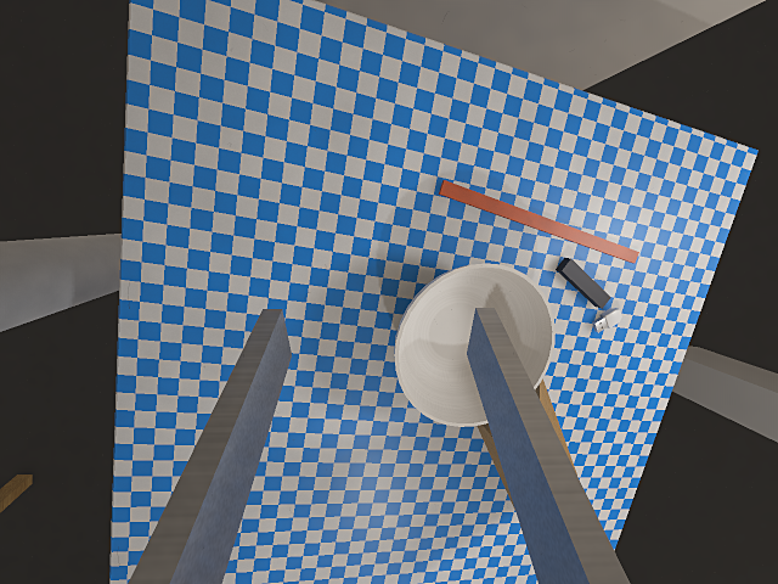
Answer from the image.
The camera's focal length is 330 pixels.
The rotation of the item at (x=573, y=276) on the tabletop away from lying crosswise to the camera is 38°.
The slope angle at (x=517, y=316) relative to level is 49°.
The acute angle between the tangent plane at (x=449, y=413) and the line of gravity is 17°.
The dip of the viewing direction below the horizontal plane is 73°.
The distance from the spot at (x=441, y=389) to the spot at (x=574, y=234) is 191 millimetres.
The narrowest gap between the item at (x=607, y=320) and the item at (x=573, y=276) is 10 millimetres.
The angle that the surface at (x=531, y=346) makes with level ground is 64°.
